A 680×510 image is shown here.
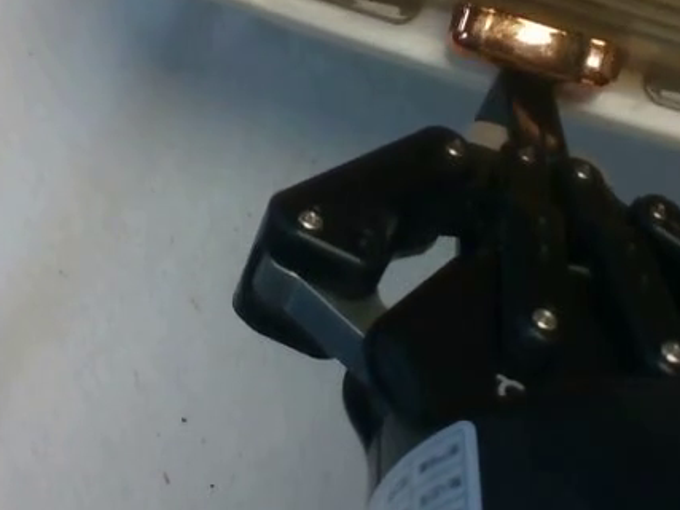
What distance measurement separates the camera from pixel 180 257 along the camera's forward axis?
15.71 inches

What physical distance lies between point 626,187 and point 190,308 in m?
0.182

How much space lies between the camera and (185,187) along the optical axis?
398 millimetres

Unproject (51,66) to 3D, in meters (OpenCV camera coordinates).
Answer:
(-0.116, -0.076, 0.402)

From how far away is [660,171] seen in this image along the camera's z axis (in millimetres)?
376

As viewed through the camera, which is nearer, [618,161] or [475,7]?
[475,7]

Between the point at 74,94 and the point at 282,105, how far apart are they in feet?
0.280

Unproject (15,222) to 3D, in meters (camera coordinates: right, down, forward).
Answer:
(-0.133, -0.013, 0.406)

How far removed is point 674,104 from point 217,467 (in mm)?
240

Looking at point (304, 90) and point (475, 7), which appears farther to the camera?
point (304, 90)

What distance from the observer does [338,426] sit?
396 millimetres

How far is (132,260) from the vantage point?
1.317 feet

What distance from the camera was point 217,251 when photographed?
0.397 meters

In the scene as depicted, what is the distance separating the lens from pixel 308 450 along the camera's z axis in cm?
39.8

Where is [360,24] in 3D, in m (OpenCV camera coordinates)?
(0.006, -0.061, 0.257)

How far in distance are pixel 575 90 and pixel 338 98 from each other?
0.153 meters

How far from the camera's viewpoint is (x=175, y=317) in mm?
400

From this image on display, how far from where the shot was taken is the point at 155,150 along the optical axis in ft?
1.307

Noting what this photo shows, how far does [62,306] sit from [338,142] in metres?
0.132

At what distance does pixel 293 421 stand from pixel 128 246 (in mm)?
99
